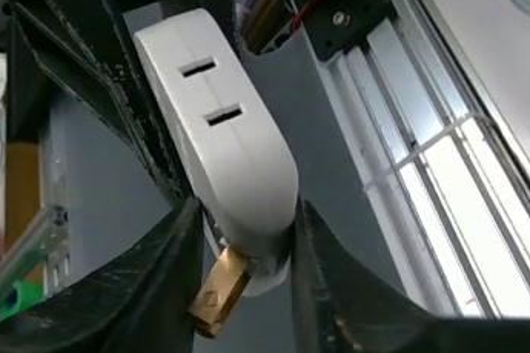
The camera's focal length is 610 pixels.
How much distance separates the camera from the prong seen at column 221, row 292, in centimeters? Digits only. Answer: 12.4
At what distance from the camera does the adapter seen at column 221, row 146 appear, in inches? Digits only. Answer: 4.5
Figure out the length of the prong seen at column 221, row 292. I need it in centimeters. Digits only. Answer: 1.9
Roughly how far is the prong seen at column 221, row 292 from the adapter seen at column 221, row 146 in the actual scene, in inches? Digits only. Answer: 1.2
